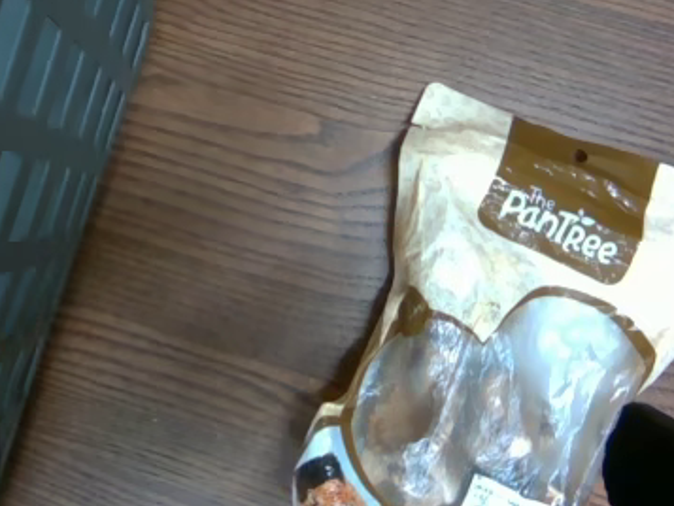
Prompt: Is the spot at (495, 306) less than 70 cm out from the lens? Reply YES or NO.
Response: YES

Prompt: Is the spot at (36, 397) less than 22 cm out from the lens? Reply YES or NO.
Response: NO

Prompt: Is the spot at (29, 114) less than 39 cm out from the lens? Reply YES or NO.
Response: YES

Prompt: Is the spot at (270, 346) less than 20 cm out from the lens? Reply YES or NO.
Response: NO

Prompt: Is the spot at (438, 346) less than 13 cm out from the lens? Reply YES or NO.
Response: NO

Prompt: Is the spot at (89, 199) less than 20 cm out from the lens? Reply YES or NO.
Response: NO

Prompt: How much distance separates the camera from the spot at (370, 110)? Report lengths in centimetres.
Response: 30.5 cm

